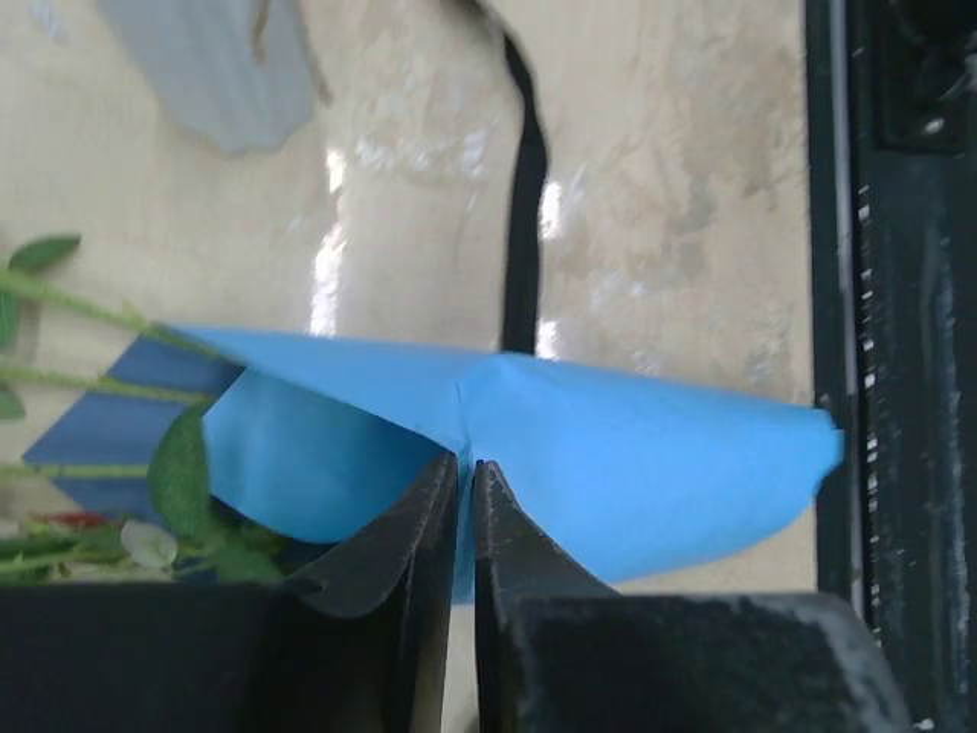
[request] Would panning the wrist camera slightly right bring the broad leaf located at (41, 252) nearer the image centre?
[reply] no
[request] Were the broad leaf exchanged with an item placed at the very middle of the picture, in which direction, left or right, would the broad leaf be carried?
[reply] right
